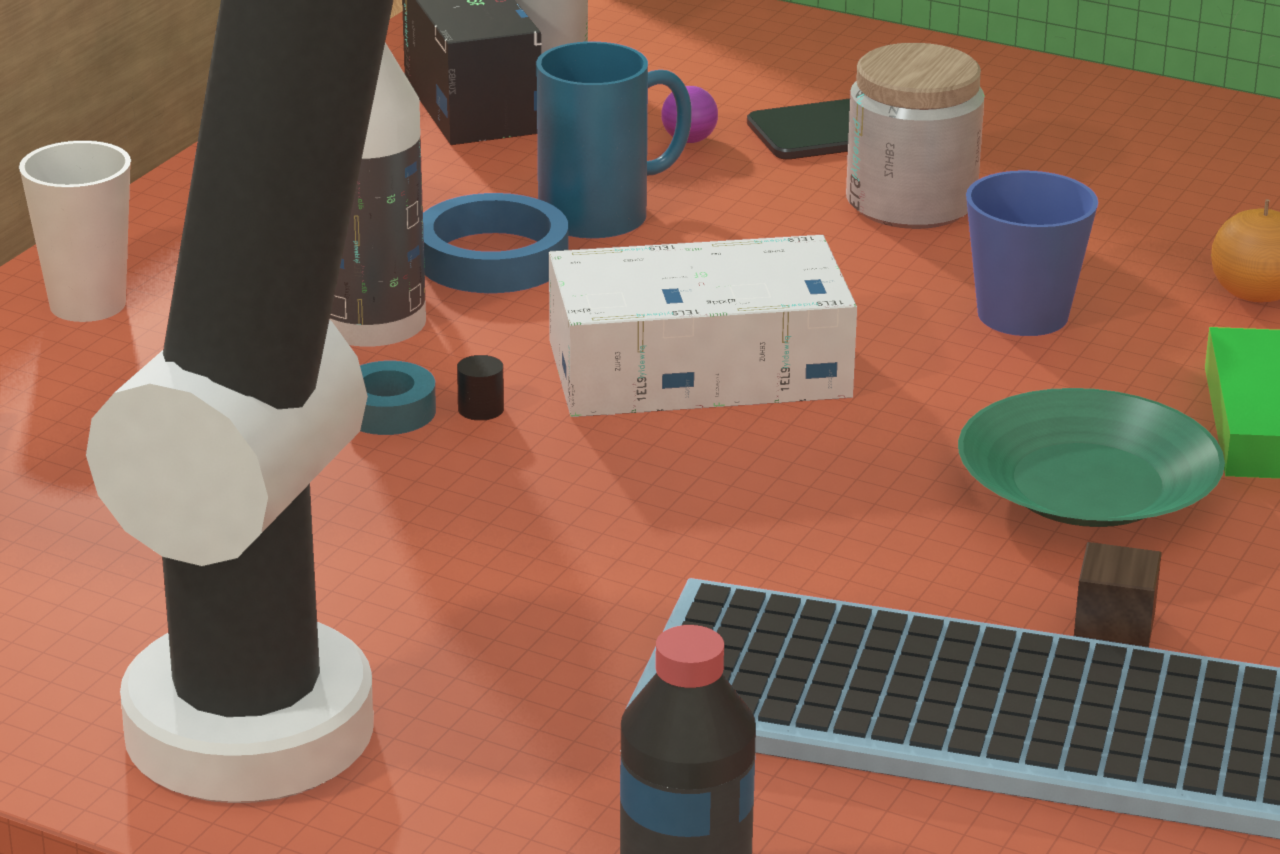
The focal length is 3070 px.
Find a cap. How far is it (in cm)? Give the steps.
Location: (480, 387)
Edge pixels: (480, 355), (480, 420)
Size in the image = 420 − 355 = 65 px
Actual size ≈ 3.8 cm
Distance from the camera = focal length × actual size ÷ size in the image = 3070 × 3.8 ÷ 65 = 179.5 cm
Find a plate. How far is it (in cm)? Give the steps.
Location: (1091, 455)
Edge pixels: (960, 457), (1223, 457)
Size in the image = 1223 − 960 = 263 px
Actual size ≈ 14.9 cm
Distance from the camera = focal length × actual size ÷ size in the image = 3070 × 14.9 ÷ 263 = 173.9 cm
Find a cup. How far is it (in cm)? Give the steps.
Location: (1028, 248)
Edge pixels: (1032, 171), (1032, 335)
Size in the image = 335 − 171 = 164 px
Actual size ≈ 10.6 cm
Distance from the camera = focal length × actual size ÷ size in the image = 3070 × 10.6 ÷ 164 = 198.4 cm
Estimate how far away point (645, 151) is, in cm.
202.0
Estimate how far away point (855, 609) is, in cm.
160.3
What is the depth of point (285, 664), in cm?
147.8
